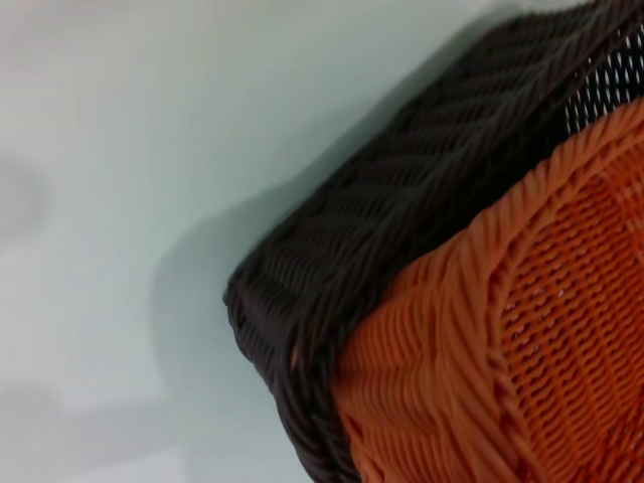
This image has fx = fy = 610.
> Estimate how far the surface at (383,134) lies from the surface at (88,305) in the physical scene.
16.2 cm
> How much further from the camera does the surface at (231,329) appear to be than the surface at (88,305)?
5.7 cm
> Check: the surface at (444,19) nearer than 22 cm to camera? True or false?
false
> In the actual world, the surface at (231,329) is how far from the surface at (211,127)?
10.1 cm
